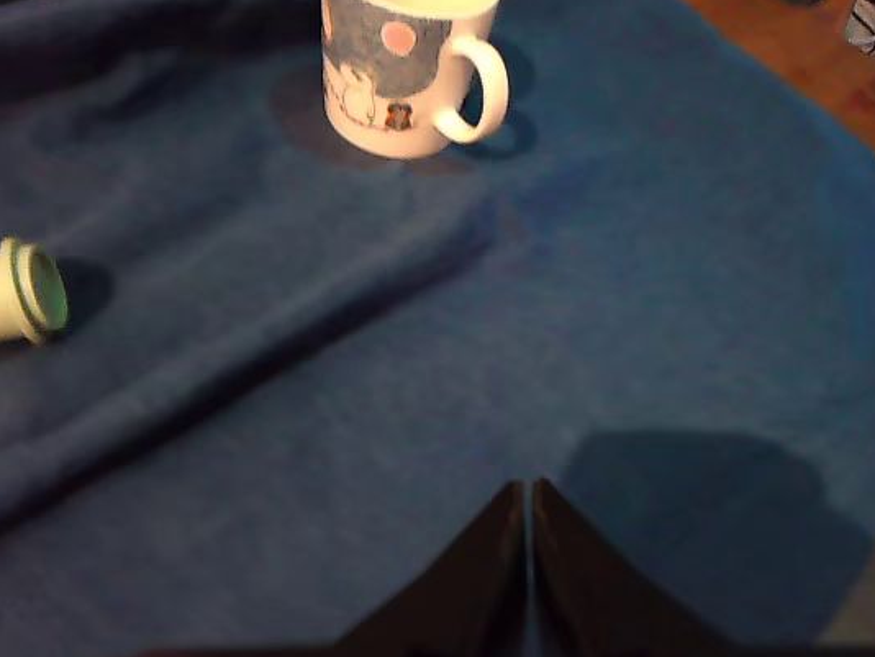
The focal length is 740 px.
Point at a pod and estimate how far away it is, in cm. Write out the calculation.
Position in the image: (13, 289)
Endpoints: (18, 240), (18, 339)
Size in the image = 339 − 240 = 99 px
Real size ≈ 3.4 cm
Depth = focal length × real size ÷ size in the image = 740 × 3.4 ÷ 99 = 25.4 cm
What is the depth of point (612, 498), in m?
0.28
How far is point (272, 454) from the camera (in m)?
0.26
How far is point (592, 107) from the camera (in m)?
0.44
